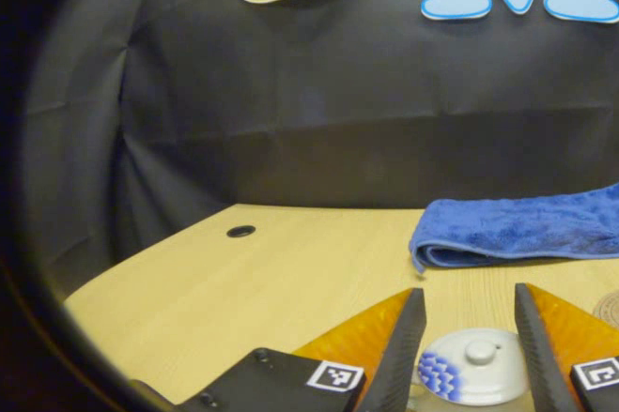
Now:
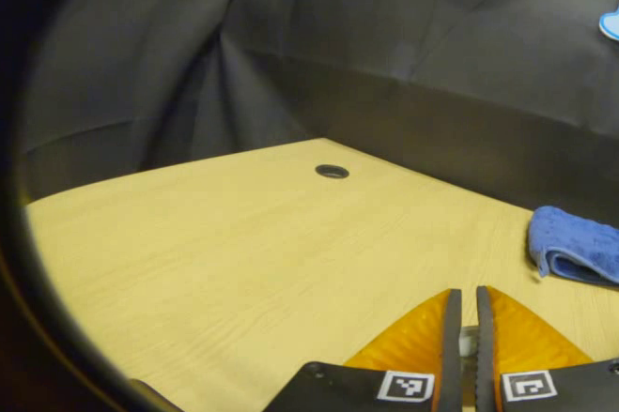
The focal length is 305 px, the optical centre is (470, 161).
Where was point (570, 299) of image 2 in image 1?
[458, 289]
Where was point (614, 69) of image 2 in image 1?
[453, 47]
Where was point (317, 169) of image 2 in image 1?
[228, 233]
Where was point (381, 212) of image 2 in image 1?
[282, 254]
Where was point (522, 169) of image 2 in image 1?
[404, 173]
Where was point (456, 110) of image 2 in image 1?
[323, 140]
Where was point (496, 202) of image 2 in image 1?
[392, 212]
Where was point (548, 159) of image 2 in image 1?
[423, 155]
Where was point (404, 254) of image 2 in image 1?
[297, 286]
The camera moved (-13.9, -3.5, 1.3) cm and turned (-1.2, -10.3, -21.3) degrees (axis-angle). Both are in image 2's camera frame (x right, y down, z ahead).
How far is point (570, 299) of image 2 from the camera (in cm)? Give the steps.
In image 1: (458, 289)
Lens distortion: too large to triangulate
Depth ~ 33.3 cm
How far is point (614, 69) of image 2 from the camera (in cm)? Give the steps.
In image 1: (453, 47)
Lens distortion: too large to triangulate
Depth ~ 56.4 cm
